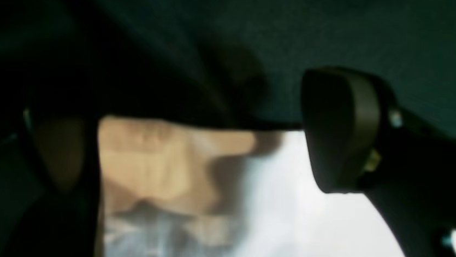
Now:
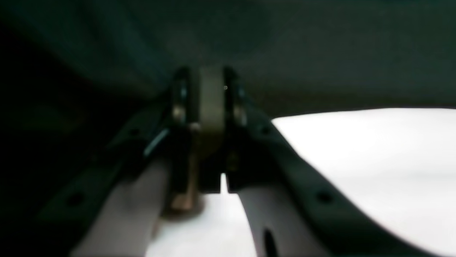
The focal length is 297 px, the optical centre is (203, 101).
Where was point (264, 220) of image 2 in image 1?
on the gripper
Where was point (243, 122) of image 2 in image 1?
on the gripper
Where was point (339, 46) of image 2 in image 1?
out of view
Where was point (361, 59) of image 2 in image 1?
out of view
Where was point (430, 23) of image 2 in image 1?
out of view
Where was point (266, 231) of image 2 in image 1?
on the gripper
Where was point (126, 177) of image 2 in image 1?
on the gripper
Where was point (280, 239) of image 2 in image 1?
on the gripper
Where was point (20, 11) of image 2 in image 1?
out of view
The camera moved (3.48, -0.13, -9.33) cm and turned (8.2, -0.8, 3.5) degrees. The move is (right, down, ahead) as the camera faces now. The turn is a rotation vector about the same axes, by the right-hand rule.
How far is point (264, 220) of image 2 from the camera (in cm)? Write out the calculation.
Same point in image 1: it moves with the camera, so can't triangulate
Depth by eye ≈ 8.1 cm
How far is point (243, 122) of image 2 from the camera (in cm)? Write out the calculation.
Same point in image 1: it moves with the camera, so can't triangulate
Depth by eye ≈ 9.0 cm
